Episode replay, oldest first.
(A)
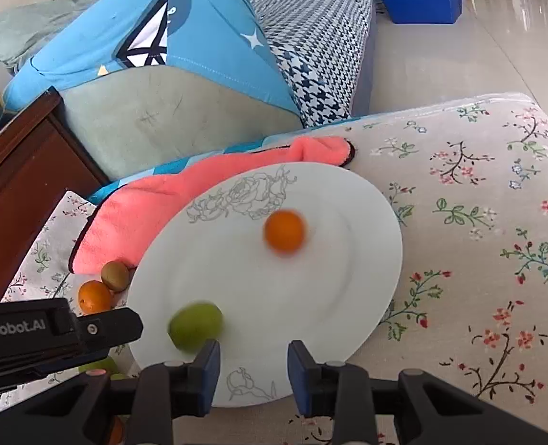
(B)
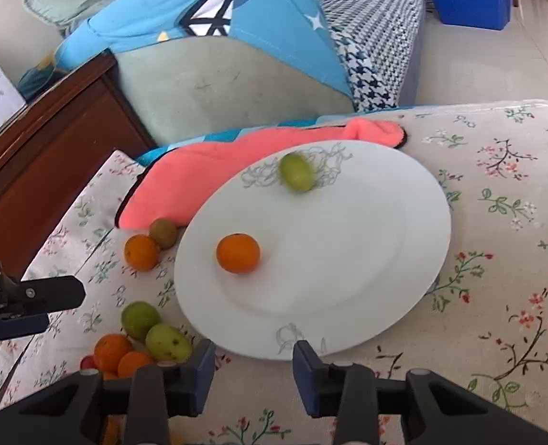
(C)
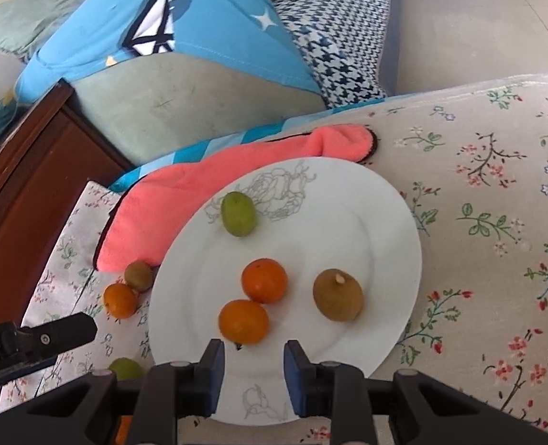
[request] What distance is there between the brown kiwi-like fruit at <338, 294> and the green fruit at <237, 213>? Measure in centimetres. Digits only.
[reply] 11.3
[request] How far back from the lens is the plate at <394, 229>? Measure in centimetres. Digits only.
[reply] 21.4
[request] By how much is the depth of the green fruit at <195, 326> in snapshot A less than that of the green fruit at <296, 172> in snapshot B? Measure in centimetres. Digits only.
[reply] 7.8
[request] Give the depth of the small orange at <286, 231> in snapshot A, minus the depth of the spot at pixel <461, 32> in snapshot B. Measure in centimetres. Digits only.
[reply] -106.1
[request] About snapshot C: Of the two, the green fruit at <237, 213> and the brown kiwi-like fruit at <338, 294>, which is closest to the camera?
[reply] brown kiwi-like fruit
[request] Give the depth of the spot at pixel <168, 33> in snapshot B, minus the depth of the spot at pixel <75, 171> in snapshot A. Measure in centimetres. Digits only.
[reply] -8.0
